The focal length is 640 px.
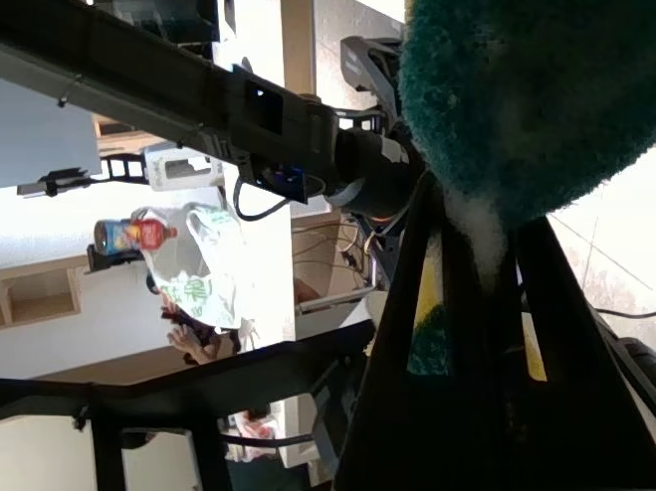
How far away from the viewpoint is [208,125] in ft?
1.690

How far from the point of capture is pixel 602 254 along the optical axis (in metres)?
1.650

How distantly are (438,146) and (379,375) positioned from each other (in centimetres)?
3.5

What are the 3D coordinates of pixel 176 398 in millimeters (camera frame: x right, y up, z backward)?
(-71, -73, -324)

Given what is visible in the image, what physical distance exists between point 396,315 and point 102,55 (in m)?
0.406

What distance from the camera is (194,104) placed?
502 mm

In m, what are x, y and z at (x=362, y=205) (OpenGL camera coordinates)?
(0.037, 0.042, -0.660)

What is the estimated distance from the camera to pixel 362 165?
0.630 meters

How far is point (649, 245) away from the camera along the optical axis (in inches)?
58.51

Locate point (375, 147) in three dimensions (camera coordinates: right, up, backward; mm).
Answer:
(48, 97, -632)

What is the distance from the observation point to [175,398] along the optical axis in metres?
0.323

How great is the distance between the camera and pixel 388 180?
25.49 inches

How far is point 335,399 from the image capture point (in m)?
0.342

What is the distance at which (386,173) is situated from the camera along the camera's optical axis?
64.4 centimetres
